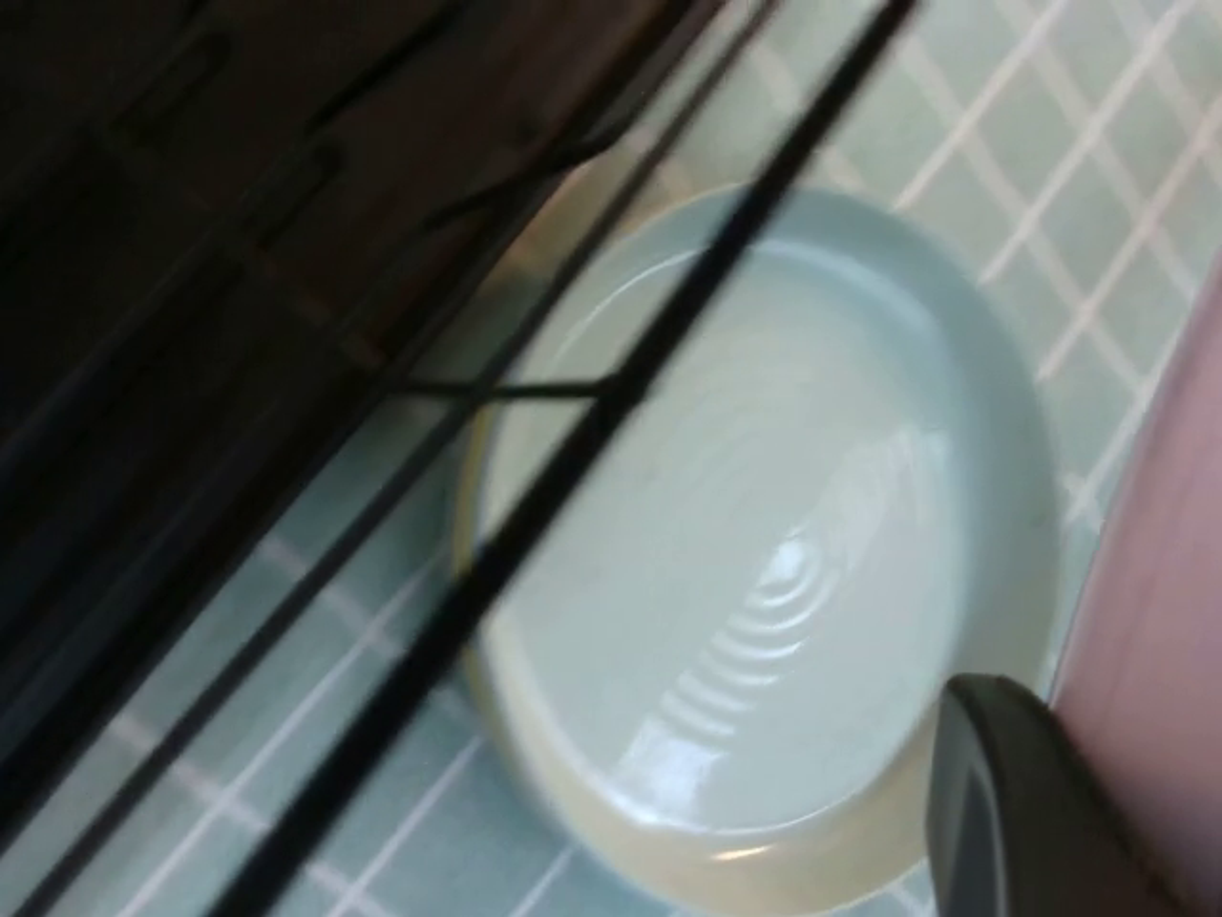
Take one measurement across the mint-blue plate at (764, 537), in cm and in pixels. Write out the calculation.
Physical span ≈ 18.0 cm
Edge pixels: (612, 866), (999, 321)
Span in pixels = √((999 - 612)² + (866 - 321)²) = 668 px
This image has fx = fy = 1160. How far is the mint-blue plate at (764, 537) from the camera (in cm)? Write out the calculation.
Distance = focal length · physical span / span in pixels = 1160 · 18.0 / 668 = 31.3 cm
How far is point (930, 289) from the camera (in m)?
0.322
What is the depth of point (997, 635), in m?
0.339
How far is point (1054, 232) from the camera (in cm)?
39.2
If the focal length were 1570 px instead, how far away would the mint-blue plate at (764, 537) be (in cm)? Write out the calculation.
Distance = focal length · physical span / span in pixels = 1570 · 18.0 / 668 = 42.3 cm
